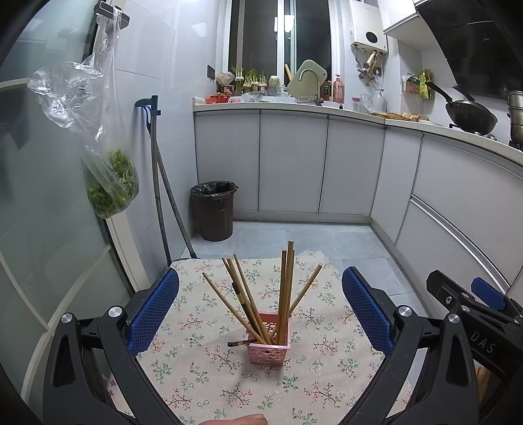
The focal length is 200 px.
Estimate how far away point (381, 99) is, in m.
1.300
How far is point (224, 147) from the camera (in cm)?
117.5
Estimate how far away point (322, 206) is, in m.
1.327
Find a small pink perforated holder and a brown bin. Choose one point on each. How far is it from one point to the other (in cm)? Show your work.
Small pink perforated holder: at (268, 347), depth ≈ 27.5 cm
Brown bin: at (213, 209), depth ≈ 108.5 cm
Offset in the image plane ≈ 36.5 cm
Depth offset = 108.5 - 27.5 = 81.0 cm
Straight-line distance = √(offset in the image plane² + depth offset²) = √(36.5² + 81.0²) = 88.8 cm
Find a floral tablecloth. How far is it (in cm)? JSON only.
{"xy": [203, 369], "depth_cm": 30.1}
